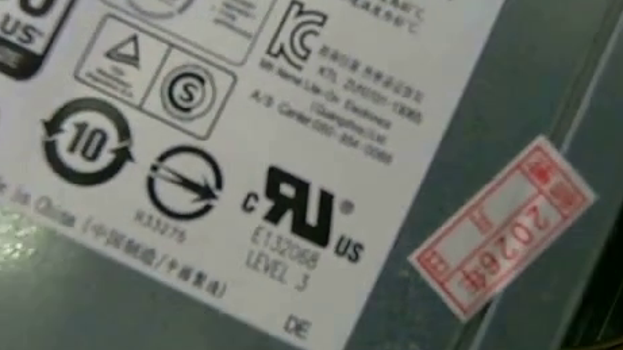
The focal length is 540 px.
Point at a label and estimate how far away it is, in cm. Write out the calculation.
Pixel: (538, 196)
Edges: (436, 291), (571, 166)
Apparent span = √((571 - 436)² + (291 - 166)²) = 184 px
Real span ≈ 1.5 cm
Depth = focal length · real span / apparent span = 540 · 1.5 / 184 = 4.4 cm
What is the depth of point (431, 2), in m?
0.044
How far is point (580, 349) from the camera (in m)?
0.135
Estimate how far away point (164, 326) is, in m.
0.041
